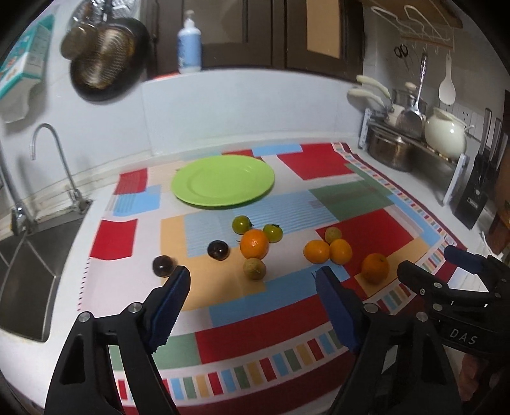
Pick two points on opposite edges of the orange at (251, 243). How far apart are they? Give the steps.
Real size ≈ 3.7 cm
Opposite edges: (239, 243), (269, 244)
Size in pixels = sqrt((269 - 239)^2 + (244 - 243)^2) = 30 px
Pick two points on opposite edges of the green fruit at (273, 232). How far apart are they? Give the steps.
Real size ≈ 2.8 cm
Opposite edges: (268, 224), (278, 241)
Size in pixels = sqrt((278 - 268)^2 + (241 - 224)^2) = 20 px
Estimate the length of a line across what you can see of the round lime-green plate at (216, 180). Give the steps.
Real size ≈ 21.5 cm
Opposite edges: (171, 185), (274, 176)
Size in pixels = sqrt((274 - 171)^2 + (185 - 176)^2) = 103 px
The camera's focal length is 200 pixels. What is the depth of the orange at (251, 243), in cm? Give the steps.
Depth = focal length * real size / size in pixels = 200 * 3.7 / 30 = 24.7 cm
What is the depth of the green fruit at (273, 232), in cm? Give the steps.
Depth = focal length * real size / size in pixels = 200 * 2.8 / 20 = 28.0 cm
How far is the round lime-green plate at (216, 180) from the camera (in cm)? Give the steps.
Depth = focal length * real size / size in pixels = 200 * 21.5 / 103 = 41.7 cm
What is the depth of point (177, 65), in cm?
38.2
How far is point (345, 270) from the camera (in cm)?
24.0
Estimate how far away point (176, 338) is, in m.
0.169
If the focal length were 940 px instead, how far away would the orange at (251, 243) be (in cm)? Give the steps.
Depth = focal length * real size / size in pixels = 940 * 3.7 / 30 = 115.9 cm
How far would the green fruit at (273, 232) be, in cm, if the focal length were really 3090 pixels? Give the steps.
Depth = focal length * real size / size in pixels = 3090 * 2.8 / 20 = 432.6 cm
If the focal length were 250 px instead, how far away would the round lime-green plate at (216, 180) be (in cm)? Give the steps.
Depth = focal length * real size / size in pixels = 250 * 21.5 / 103 = 52.2 cm
